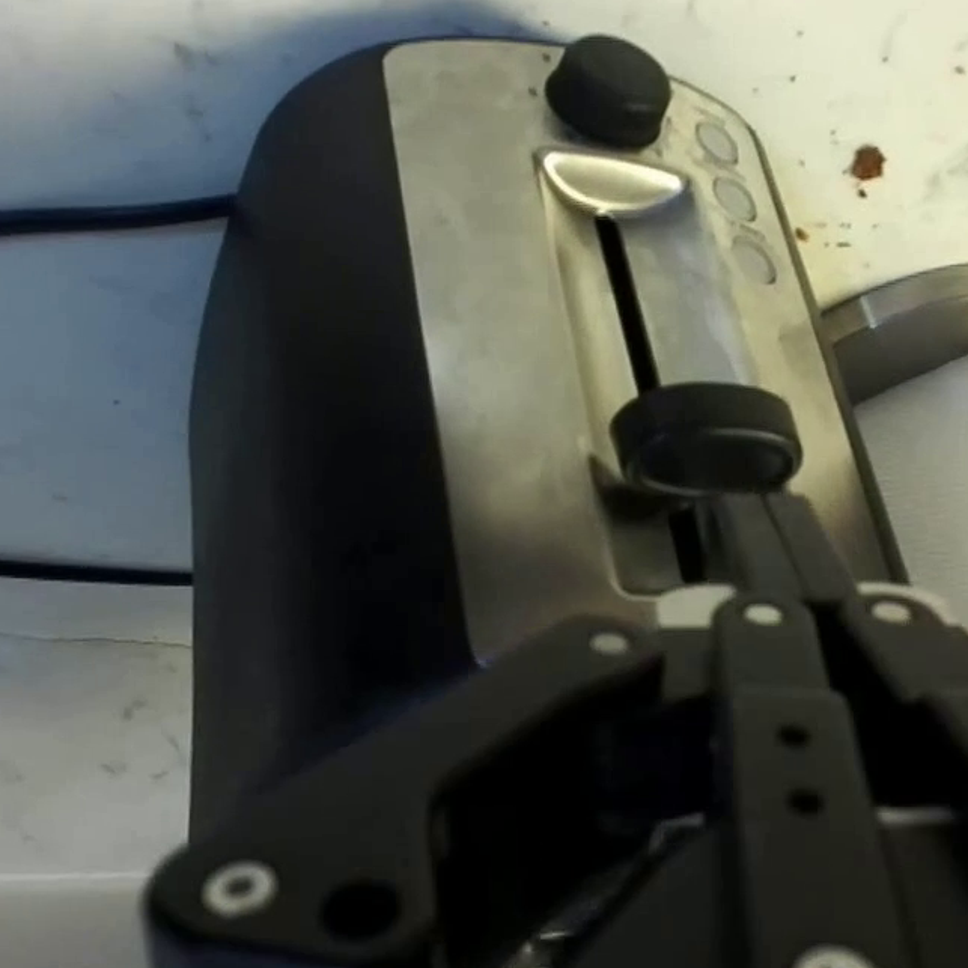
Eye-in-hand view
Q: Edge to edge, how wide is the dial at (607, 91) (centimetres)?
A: ~3 centimetres
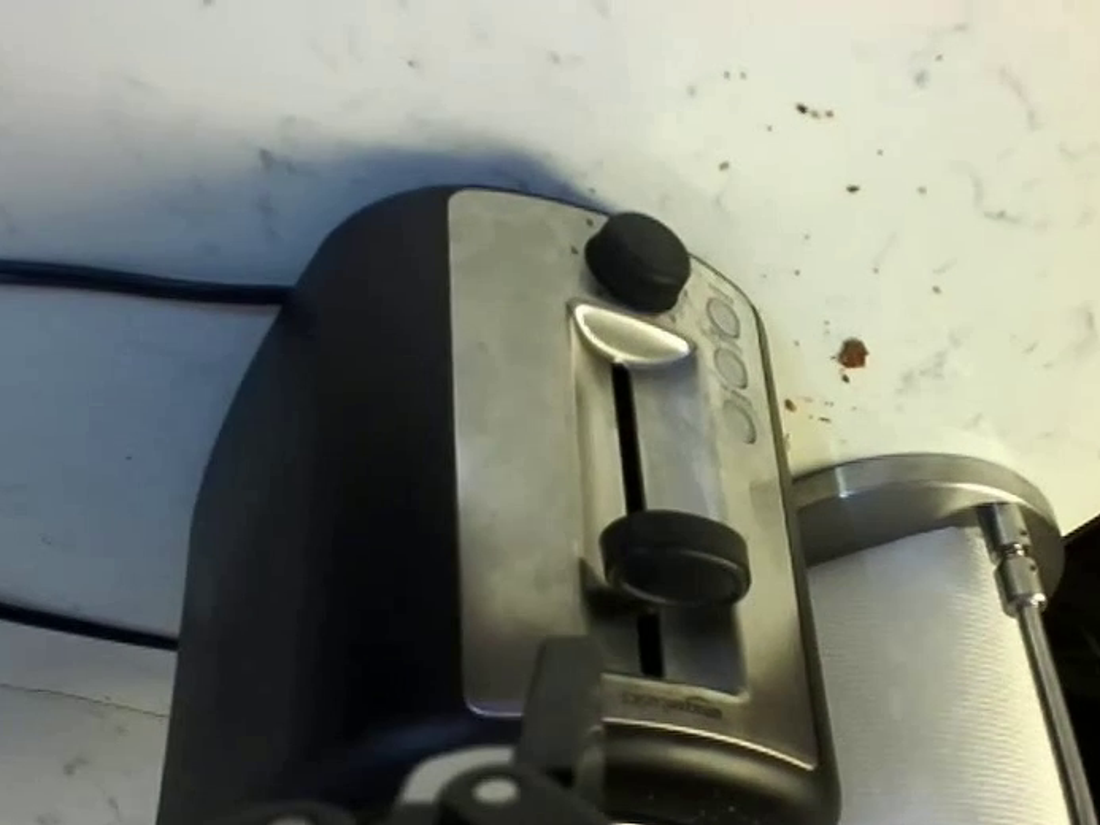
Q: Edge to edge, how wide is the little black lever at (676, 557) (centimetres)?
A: ~2 centimetres
